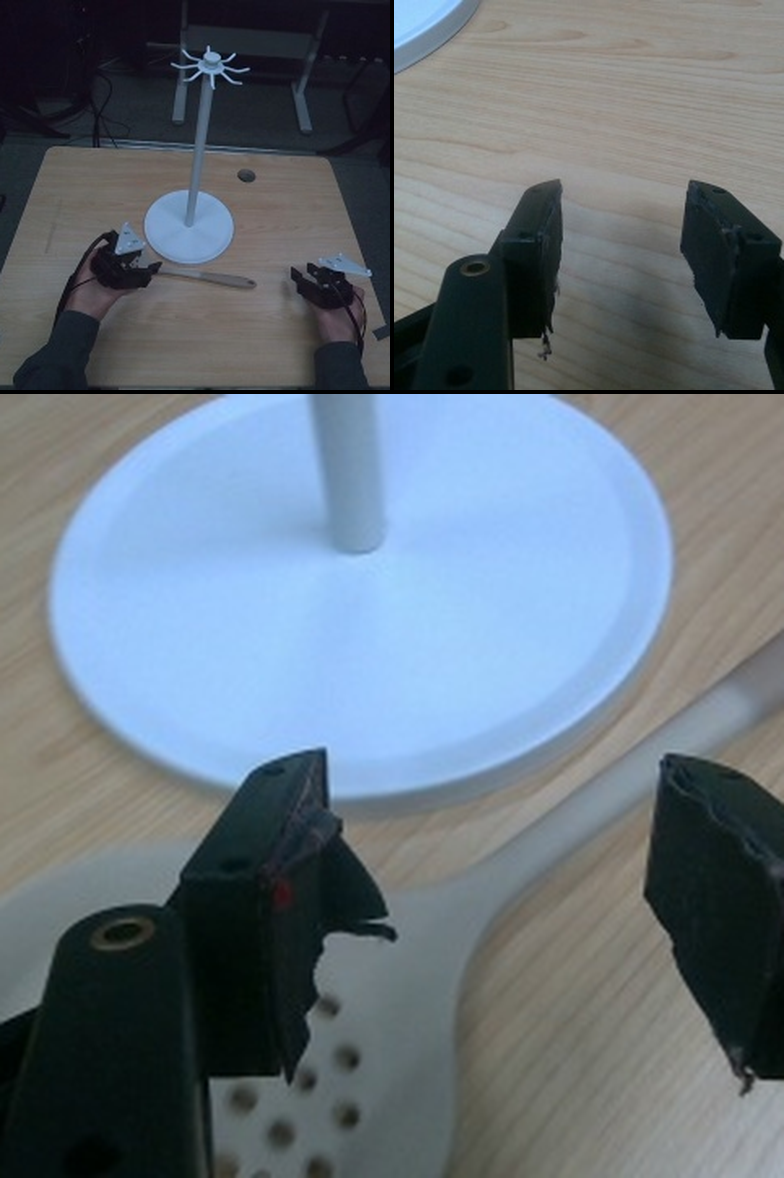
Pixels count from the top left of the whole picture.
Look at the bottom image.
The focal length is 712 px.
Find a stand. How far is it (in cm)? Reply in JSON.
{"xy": [364, 591], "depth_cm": 23.4}
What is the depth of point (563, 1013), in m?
0.173
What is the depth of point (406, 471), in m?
0.263
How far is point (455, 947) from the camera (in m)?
0.174
